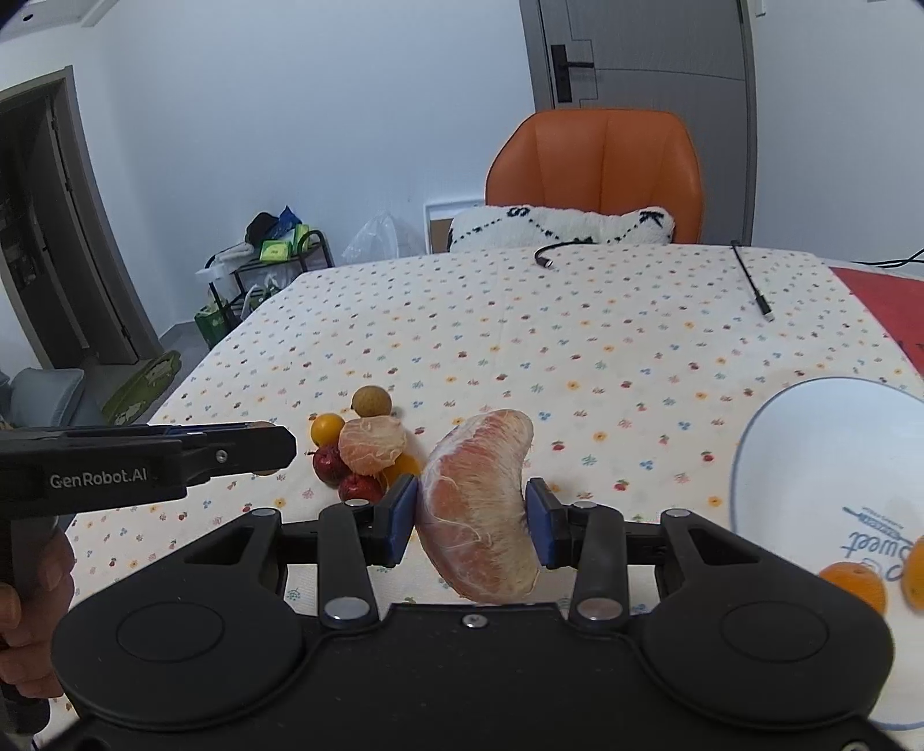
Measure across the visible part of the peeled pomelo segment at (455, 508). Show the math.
Real span ≈ 3.1 cm
Edges: (417, 510), (524, 505)
Apparent span = √((524 - 417)² + (510 - 505)²) = 107 px
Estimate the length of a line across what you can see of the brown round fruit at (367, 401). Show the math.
Real span ≈ 2.6 cm
Edges: (351, 401), (391, 401)
Apparent span = 391 - 351 = 40 px
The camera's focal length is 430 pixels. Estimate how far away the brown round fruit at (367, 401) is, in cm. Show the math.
Depth = focal length × real span / apparent span = 430 × 2.6 / 40 = 27.9 cm
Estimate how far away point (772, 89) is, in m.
0.98
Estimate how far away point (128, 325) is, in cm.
210.8
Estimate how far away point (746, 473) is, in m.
0.16
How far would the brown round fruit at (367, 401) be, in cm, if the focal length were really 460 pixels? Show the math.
Depth = focal length × real span / apparent span = 460 × 2.6 / 40 = 29.9 cm
